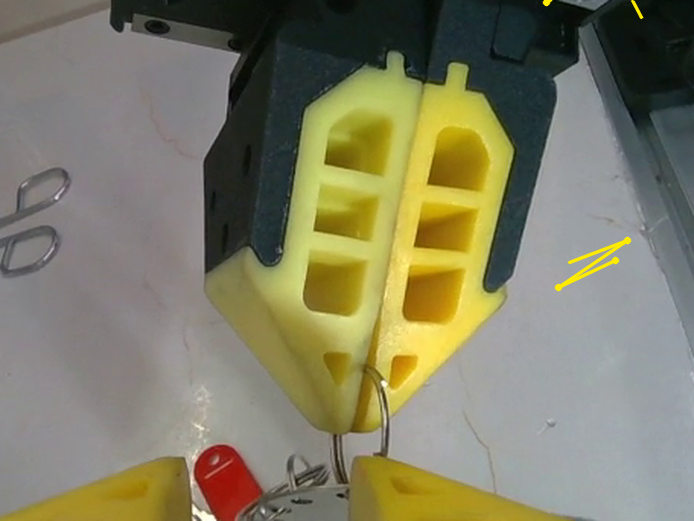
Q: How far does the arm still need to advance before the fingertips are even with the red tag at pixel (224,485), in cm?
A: 12.2 cm
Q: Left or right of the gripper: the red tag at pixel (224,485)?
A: Left
